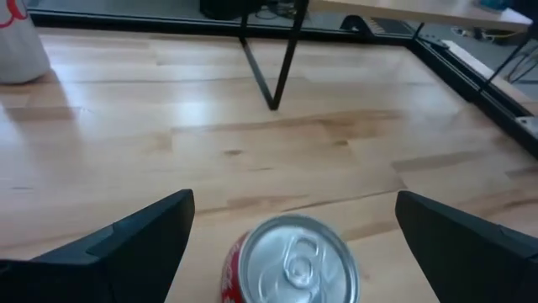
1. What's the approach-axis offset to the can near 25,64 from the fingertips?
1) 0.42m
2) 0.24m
2)
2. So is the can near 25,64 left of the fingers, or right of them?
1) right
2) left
2)
